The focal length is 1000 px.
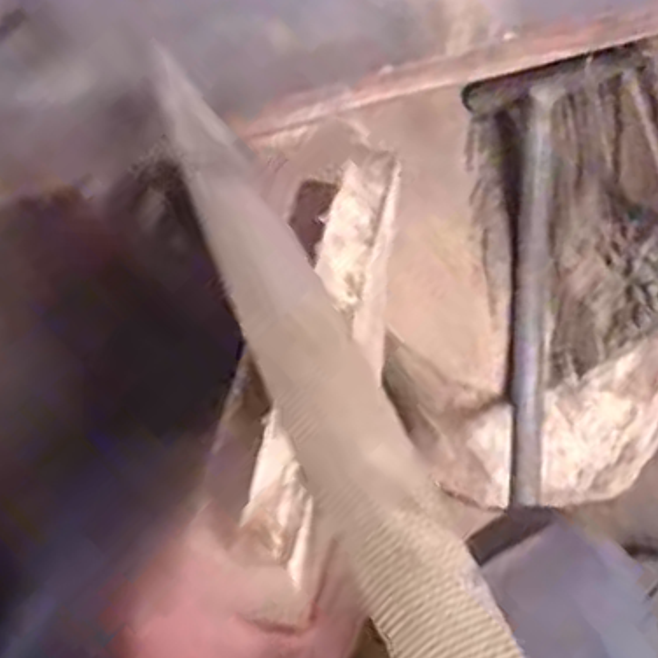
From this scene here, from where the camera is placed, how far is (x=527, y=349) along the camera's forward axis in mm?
704

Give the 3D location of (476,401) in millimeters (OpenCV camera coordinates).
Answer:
(107, 52, 723)

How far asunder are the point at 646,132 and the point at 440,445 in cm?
34.3

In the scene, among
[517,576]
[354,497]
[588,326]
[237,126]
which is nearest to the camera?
[354,497]

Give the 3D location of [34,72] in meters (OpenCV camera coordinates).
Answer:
(-0.173, -0.151, 0.591)

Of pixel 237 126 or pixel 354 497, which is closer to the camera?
pixel 354 497

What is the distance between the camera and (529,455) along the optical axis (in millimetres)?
687

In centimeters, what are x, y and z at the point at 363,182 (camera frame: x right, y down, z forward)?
(1.1, -4.7, 31.8)

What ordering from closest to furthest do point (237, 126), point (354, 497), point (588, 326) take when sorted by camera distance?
point (354, 497), point (237, 126), point (588, 326)

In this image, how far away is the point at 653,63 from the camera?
2.197ft

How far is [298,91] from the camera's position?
1.852 feet

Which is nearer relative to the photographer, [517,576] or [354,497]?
[354,497]

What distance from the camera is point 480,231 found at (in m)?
0.750

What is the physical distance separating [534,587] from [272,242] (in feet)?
0.777

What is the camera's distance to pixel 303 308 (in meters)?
0.301

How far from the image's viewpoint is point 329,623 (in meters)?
0.366

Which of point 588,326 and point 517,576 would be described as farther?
point 588,326

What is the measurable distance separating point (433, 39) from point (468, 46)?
0.022m

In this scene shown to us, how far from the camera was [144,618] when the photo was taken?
37.4 centimetres

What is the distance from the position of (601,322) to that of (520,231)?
0.292ft

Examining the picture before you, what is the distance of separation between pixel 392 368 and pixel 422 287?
0.060 meters

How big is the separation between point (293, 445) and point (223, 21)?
40.7 centimetres

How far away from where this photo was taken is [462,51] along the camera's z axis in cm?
56.5
